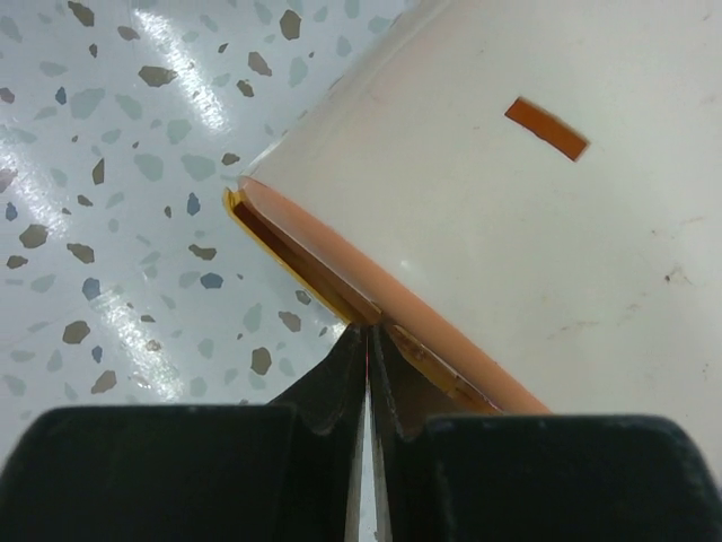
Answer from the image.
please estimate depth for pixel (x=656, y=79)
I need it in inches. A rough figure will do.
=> 5 inches.
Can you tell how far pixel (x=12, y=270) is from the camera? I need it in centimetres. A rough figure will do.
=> 30 centimetres.
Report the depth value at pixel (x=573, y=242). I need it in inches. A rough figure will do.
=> 4 inches.
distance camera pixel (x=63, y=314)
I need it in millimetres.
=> 307 millimetres.
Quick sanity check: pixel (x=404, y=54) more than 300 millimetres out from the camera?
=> No.
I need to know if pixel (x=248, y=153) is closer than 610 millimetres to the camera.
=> Yes.
